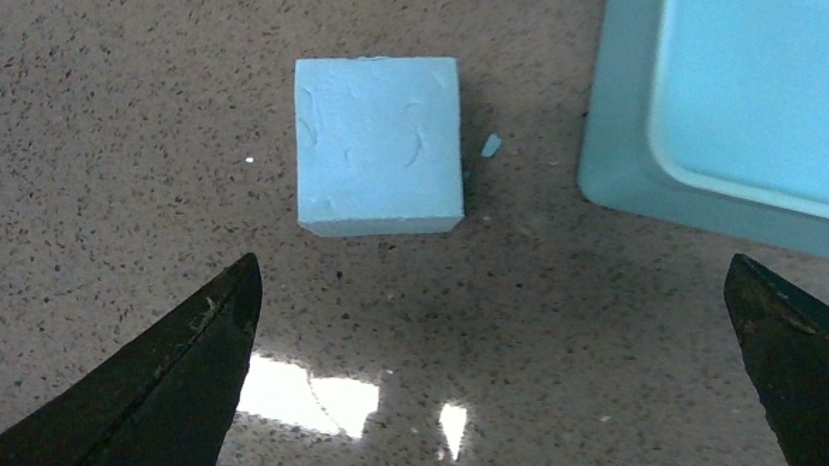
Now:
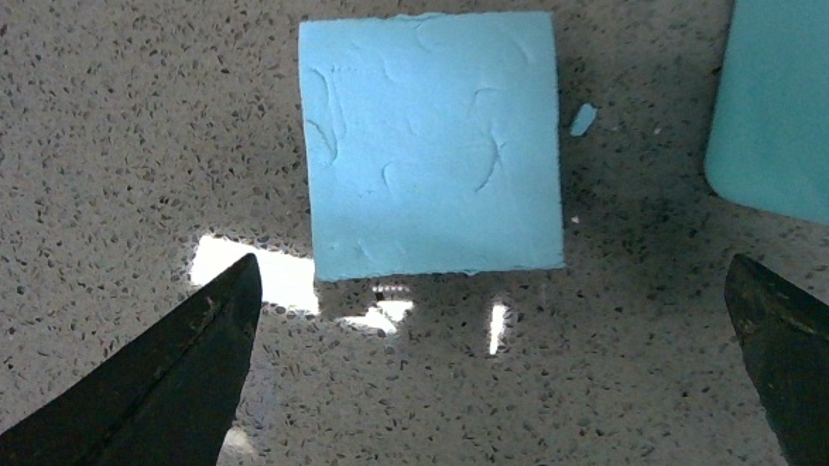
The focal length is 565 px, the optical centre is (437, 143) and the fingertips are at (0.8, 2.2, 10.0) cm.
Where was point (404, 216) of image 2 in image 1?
[359, 182]
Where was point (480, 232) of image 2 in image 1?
[409, 193]
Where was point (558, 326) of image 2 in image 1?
[474, 298]
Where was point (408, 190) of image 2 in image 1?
[362, 165]
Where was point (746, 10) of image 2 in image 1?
[601, 71]
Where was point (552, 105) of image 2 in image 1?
[456, 114]
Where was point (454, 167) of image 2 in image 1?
[392, 151]
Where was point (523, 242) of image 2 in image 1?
[436, 199]
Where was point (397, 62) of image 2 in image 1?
[357, 86]
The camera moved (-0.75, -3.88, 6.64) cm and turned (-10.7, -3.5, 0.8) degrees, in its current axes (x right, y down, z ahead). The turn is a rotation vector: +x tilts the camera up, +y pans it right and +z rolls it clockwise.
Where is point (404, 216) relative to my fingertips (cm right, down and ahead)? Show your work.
Match in image 1: (359, 182)
Lens distortion: small
Without the rotation = (359, 182) rotated by (10.7, 3.5, -0.8) degrees = (394, 77)
Disparity in y = 77 - 216 = -139 px
Pixels from centre = 77 - 143 = -66 px
Depth = (focal length * move down - pixels from centre * move ahead) / disparity = (565 * (-3.88) - (-66) * 6.64) / (-139) = (-2192.2 - (-438.24)) / (-139) = -1753.96 / (-139) = 12.6 cm
Right of the camera = (x - centre x) * depth / focal length = (404 - 437) * 12.6 / 565 = -0.7 cm
Down from the camera = (y - centre y) * depth / focal length = (216 - 143) * 12.6 / 565 = 1.6 cm
Offset = (right, down, depth) - fingertips = (-0.7, 1.6, 12.6) - (0.8, 2.2, 10.0) = (-1.5, -0.6, 2.6) cm
Between the fingers? no
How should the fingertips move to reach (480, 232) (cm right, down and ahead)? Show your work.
Match in image 1: (409, 193)
Lens distortion: small
Without the rotation = (409, 193) rotated by (10.7, 3.5, -0.8) degrees = (444, 87)
Disparity in y = 87 - 232 = -145 px
Pixels from centre = 87 - 143 = -56 px
Depth = (focal length * move down - pixels from centre * move ahead) / disparity = (565 * (-3.88) - (-56) * 6.64) / (-145) = (-2192.2 - (-371.84)) / (-145) = -1820.36 / (-145) = 12.6 cm
Right of the camera = (x - centre x) * depth / focal length = (480 - 437) * 12.6 / 565 = 1.0 cm
Down from the camera = (y - centre y) * depth / focal length = (232 - 143) * 12.6 / 565 = 2.0 cm
Offset = (right, down, depth) - fingertips = (1.0, 2.0, 12.6) - (0.8, 2.2, 10.0) = (0.2, -0.2, 2.6) cm
Between the fingers? no
